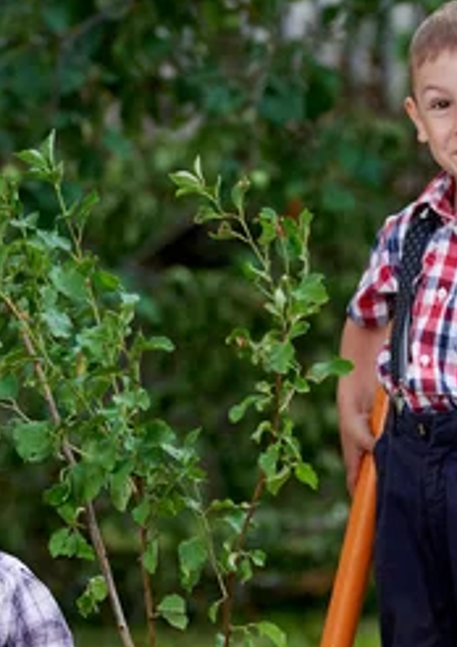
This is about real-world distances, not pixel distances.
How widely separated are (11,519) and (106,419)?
16.4 feet

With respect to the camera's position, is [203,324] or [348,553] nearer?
[348,553]

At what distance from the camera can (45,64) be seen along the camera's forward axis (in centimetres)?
555

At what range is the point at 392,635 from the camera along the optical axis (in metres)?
3.76

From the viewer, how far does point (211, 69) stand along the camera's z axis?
5.68m

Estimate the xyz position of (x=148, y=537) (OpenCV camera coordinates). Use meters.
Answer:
(-0.12, 0.31, 3.36)

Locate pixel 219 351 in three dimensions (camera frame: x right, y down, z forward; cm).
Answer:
(-3, 10, 835)

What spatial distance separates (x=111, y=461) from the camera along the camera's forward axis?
3228 millimetres

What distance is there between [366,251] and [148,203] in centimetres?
82

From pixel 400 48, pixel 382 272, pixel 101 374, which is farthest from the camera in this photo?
pixel 400 48

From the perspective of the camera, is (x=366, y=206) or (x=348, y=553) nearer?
(x=348, y=553)

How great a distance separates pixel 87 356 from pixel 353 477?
2.62 feet

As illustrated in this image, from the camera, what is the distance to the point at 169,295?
8.18m

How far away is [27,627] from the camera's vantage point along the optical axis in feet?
10.9

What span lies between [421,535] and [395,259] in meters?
0.46

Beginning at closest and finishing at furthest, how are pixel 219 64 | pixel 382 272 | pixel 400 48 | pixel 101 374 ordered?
pixel 101 374 → pixel 382 272 → pixel 219 64 → pixel 400 48

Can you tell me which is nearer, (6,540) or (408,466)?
(408,466)

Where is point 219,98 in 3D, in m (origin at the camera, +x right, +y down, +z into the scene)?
(-0.02, -0.53, 5.55)

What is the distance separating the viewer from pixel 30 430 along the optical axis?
3.21 meters

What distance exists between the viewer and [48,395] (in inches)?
128

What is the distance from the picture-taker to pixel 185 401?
852 cm

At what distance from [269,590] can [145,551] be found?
595 cm

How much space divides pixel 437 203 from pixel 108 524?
5979 millimetres
